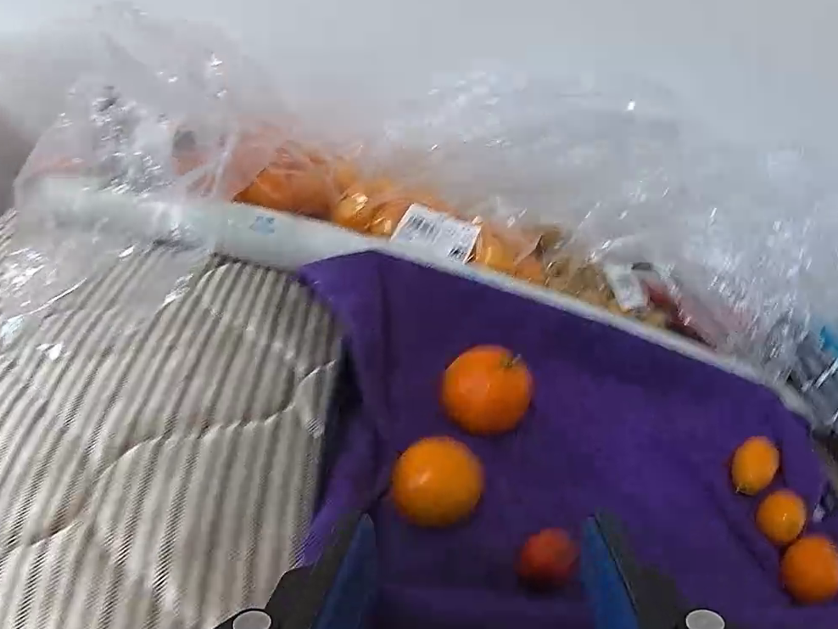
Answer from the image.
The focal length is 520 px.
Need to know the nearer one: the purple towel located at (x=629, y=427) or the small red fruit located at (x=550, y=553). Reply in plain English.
From the camera's viewpoint, the closer of the purple towel located at (x=629, y=427) and the small red fruit located at (x=550, y=553) is the small red fruit.

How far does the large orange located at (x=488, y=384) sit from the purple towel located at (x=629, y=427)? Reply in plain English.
The real-world distance between the purple towel located at (x=629, y=427) and the large orange located at (x=488, y=384) is approximately 11.3 centimeters.

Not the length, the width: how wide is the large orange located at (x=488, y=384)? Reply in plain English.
To grasp the large orange located at (x=488, y=384), the gripper must open about 4.2 centimeters.

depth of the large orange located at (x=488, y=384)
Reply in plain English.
From the lens, the large orange located at (x=488, y=384) is about 23.6 centimeters away.

